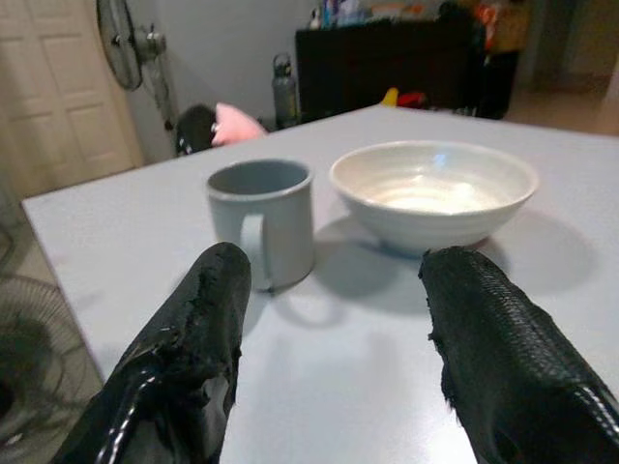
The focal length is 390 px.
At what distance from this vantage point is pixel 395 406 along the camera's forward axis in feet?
0.725

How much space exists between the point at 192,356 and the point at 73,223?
475mm

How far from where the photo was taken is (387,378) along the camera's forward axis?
23.7 cm

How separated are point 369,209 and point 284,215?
0.064 meters

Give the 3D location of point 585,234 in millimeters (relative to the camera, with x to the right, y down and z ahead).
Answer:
(255, 4, 356)

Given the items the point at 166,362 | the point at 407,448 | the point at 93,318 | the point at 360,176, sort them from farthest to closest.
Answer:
the point at 360,176 > the point at 93,318 > the point at 407,448 > the point at 166,362

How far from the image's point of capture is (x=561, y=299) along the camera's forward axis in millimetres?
286

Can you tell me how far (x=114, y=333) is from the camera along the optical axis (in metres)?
0.283

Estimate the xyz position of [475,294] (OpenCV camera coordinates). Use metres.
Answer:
(0.032, 0.012, 0.074)

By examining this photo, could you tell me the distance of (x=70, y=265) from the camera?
37.8 centimetres

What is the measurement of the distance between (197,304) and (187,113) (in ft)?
3.243

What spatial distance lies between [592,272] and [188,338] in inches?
13.74

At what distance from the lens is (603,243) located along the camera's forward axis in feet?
1.123

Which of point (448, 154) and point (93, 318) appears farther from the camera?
point (448, 154)

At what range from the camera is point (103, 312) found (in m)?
0.306

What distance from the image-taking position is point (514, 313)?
0.217 ft

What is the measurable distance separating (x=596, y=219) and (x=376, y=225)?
23.5cm

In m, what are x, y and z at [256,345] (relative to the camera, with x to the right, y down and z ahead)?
(-0.036, 0.080, 0.271)

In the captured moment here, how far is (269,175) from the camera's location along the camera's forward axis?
0.338 meters

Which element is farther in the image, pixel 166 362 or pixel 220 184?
pixel 220 184

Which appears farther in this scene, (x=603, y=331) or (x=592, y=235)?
(x=592, y=235)

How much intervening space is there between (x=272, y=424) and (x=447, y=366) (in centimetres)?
16.4

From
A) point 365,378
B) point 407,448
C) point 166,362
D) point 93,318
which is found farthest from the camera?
point 93,318
